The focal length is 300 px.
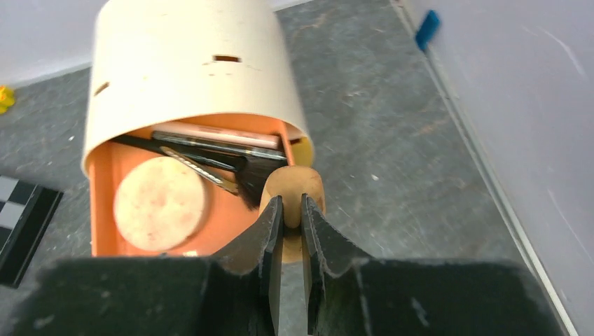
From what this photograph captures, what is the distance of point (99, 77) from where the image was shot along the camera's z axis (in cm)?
27.4

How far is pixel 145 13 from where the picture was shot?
0.903ft

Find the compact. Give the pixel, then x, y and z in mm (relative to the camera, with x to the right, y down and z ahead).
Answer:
[160, 202], at (-126, 31, 280)

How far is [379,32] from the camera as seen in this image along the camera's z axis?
1.782 feet

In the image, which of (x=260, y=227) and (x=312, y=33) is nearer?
(x=260, y=227)

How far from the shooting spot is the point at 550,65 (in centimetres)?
33.6

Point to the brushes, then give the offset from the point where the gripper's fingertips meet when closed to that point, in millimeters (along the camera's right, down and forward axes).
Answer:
(210, 159), offset (-79, -25, 138)

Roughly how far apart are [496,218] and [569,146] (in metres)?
0.13

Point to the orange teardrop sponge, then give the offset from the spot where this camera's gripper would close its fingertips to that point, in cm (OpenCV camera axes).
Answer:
[294, 185], offset (0.1, -0.8, 0.2)

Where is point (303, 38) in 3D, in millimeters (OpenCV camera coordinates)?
(15, -241, 557)

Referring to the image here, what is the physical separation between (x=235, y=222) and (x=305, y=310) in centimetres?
20.3

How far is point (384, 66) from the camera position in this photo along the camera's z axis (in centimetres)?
51.9

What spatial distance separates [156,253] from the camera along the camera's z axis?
0.28 metres

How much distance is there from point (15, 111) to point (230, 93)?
58.8 cm

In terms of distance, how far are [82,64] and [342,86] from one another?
20.24 inches

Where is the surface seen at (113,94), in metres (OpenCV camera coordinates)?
(-0.153, -0.063, 0.253)

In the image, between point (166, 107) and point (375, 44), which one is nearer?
point (166, 107)

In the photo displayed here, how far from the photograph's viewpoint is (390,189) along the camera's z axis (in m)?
0.45

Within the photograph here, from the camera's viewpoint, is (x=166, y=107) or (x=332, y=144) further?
(x=332, y=144)

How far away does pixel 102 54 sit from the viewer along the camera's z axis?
0.28 metres
